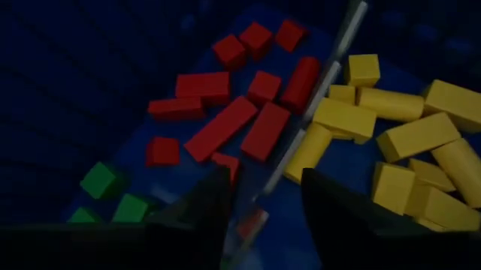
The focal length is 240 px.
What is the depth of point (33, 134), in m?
0.21
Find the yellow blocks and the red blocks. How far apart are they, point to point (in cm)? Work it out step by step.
Yellow blocks: pixel (406, 135), depth ~ 23.5 cm
Red blocks: pixel (225, 128), depth ~ 27.3 cm
Difference in the image plane ~ 17.9 cm
Depth difference = 27.3 - 23.5 = 3.8 cm
Total distance = sqrt(difference in the image plane**2 + depth difference**2) = sqrt(17.9**2 + 3.8**2) = 18.3 cm
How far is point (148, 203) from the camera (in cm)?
24.8
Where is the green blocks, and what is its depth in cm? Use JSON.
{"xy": [101, 180], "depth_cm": 26.2}
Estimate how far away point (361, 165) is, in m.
0.26
